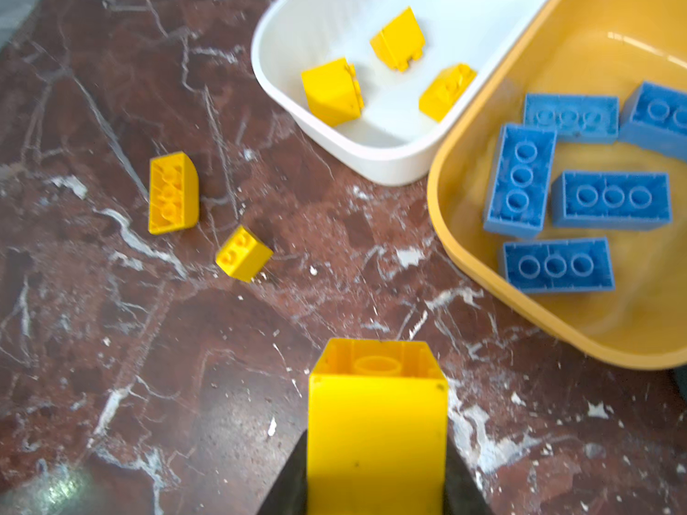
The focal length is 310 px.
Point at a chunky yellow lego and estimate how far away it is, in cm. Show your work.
Pixel: (379, 389)
Edge pixels: (307, 438), (445, 444)
Size in the image = √((445 − 307)² + (444 − 438)²) = 138 px
Actual size ≈ 3.2 cm
Distance from the camera = focal length × actual size ÷ size in the image = 310 × 3.2 ÷ 138 = 7.2 cm
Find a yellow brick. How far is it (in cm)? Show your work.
Pixel: (241, 257)
Edge pixels: (227, 274), (256, 239)
Size in the image = √((256 − 227)² + (274 − 239)²) = 45 px
Actual size ≈ 3.2 cm
Distance from the camera = focal length × actual size ÷ size in the image = 310 × 3.2 ÷ 45 = 22.0 cm
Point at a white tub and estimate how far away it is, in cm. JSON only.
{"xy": [318, 24], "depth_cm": 26.2}
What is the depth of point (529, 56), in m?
0.208
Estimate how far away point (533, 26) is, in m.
0.194
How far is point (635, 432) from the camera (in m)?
0.198
